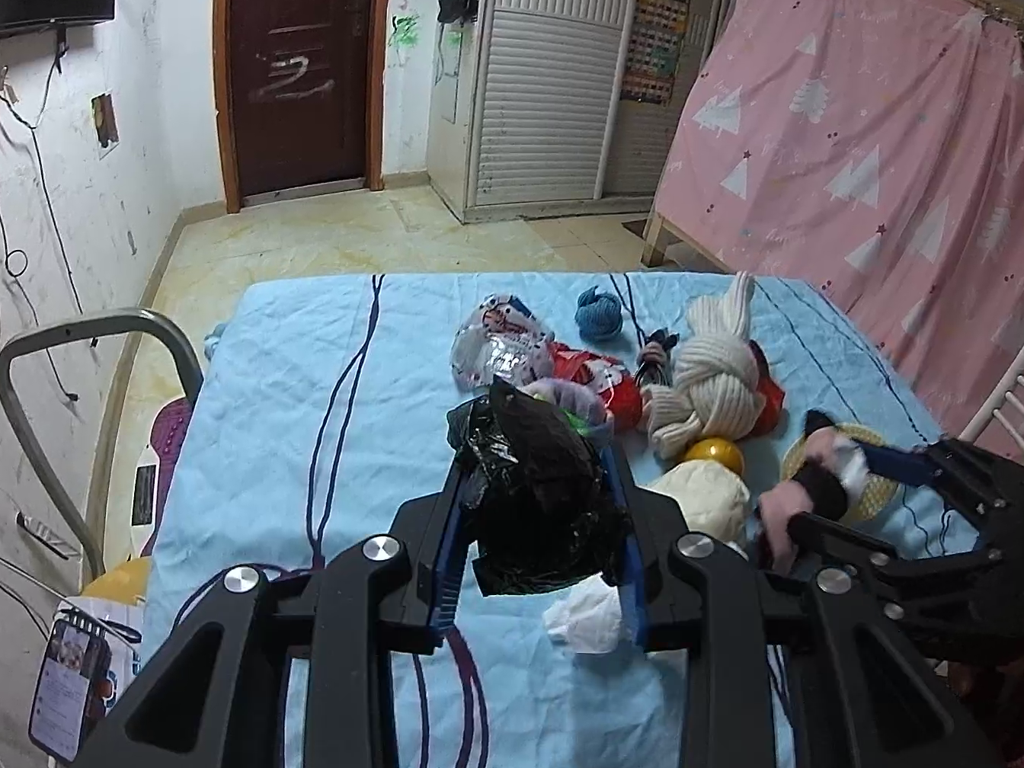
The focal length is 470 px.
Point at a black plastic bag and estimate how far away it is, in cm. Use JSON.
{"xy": [544, 518], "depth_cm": 9.5}
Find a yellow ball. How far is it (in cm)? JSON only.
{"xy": [718, 449], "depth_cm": 23.0}
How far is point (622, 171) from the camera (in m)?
2.448
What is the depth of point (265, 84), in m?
1.825
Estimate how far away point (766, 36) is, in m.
1.331
